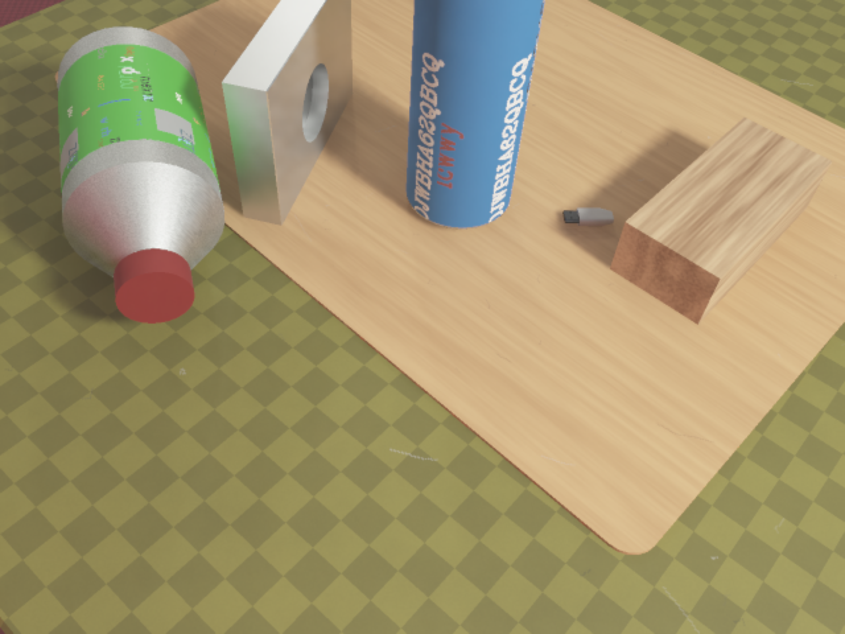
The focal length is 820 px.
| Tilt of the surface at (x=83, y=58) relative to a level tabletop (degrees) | 27 deg |
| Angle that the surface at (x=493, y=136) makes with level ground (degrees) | 90 deg |
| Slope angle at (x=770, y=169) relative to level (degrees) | 0 deg |
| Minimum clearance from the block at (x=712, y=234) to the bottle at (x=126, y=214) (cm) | 17.8 cm |
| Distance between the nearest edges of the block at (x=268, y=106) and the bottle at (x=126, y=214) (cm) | 0.9 cm |
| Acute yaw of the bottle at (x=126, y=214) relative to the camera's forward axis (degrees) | 20 deg |
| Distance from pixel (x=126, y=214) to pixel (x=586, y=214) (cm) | 21.7 cm |
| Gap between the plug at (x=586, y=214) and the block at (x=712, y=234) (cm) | 1.6 cm |
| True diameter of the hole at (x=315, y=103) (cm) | 3.9 cm |
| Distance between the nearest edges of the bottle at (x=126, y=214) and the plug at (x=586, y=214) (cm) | 16.5 cm |
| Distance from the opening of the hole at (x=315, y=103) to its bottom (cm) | 0.9 cm |
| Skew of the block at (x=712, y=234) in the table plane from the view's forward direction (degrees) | 39 deg |
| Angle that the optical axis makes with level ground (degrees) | 50 deg |
